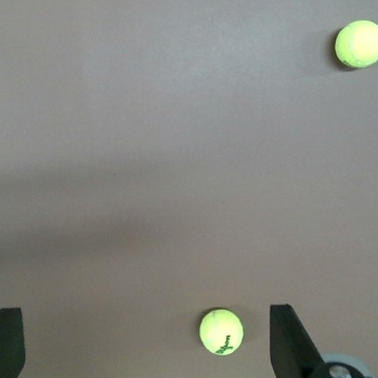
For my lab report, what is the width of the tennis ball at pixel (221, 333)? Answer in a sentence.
It's about 0.071 metres across.

